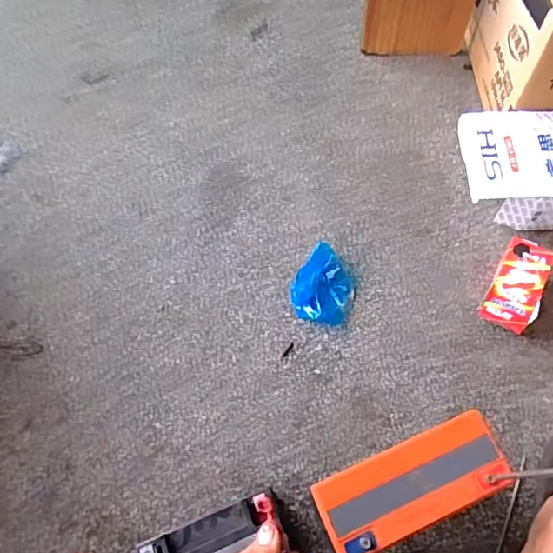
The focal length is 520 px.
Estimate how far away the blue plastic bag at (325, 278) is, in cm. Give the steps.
Edges: (322, 241), (322, 325)
True size ≈ 11.7 cm
Apparent size = 325 - 241 = 84 px
Distance = focal length * true size / apparent size = 520 * 11.7 / 84 = 72.4 cm
